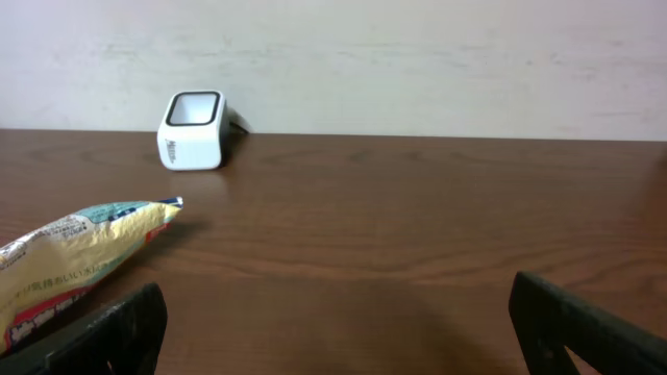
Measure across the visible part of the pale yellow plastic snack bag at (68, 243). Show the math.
Physical size: about 5.9 cm
Edge pixels: (53, 222), (96, 282)
Size in the image = sqrt((96 - 53)^2 + (282 - 222)^2) = 74 px
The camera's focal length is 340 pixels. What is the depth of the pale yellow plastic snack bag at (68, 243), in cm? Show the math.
Depth = focal length * physical size / size in the image = 340 * 5.9 / 74 = 27.1 cm
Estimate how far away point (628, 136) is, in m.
0.573
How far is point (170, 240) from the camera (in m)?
0.366
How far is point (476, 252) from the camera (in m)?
0.342
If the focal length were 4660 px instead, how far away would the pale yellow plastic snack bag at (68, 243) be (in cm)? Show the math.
Depth = focal length * physical size / size in the image = 4660 * 5.9 / 74 = 371.5 cm
